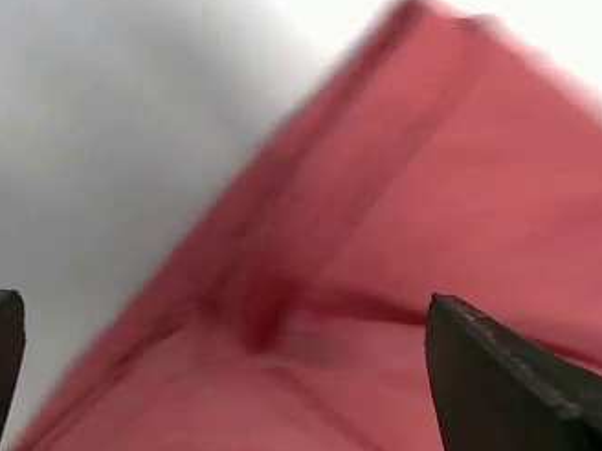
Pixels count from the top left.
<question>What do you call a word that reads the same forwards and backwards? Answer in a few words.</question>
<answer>A palindrome</answer>
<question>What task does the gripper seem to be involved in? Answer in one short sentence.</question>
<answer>It seems to be handling or folding a piece of cloth.</answer>
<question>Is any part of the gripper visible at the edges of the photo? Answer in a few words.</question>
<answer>Yes, dark gripper parts.</answer>
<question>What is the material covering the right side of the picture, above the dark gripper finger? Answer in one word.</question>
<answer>Fabric</answer>
<question>I need the actual distance from the spot at pixel x=35, y=72 to the spot at pixel x=476, y=316, not the on-screen one. Use cm. Tell me briefly.</question>
<answer>About 14.8 cm.</answer>
<question>How far is the shirt seen at x=380, y=396 located from the spot at pixel x=289, y=440 (cm)? Tell me briefly.</question>
<answer>About 3.6 cm apart.</answer>
<question>How far back from the lens is the spot at pixel x=289, y=440 (cm)? Tell me briefly.</question>
<answer>Its depth is about 25.5 cm.</answer>
<question>How far into the scene is the shirt seen at x=380, y=396, counting from the camera (cm)? Tell me briefly.</question>
<answer>25.2 cm or so.</answer>
